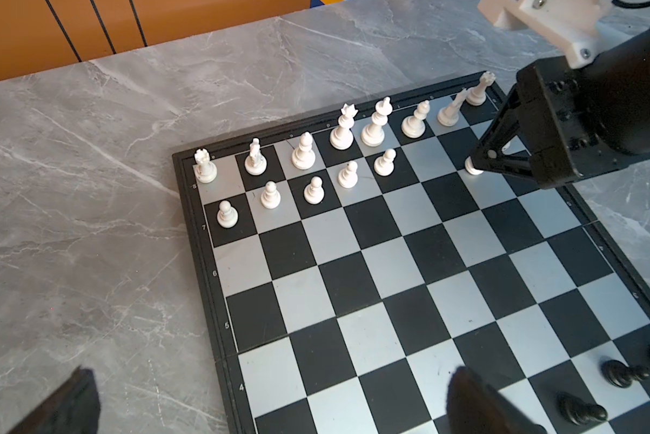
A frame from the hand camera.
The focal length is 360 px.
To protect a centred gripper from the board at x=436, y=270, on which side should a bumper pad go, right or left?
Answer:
right
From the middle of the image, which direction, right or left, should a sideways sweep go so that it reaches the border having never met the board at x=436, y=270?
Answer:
left
